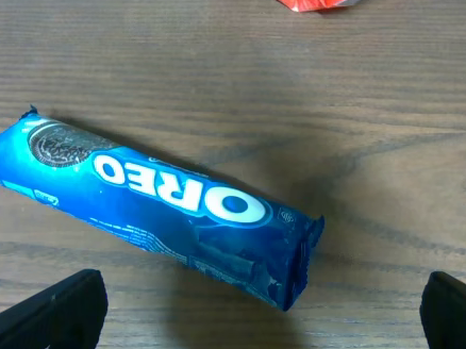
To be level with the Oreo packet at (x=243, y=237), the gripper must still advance 0.057 metres.
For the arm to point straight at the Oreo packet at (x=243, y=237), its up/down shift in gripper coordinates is 0.026 metres down.
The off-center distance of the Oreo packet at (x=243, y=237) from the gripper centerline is 0.007 metres to the left.
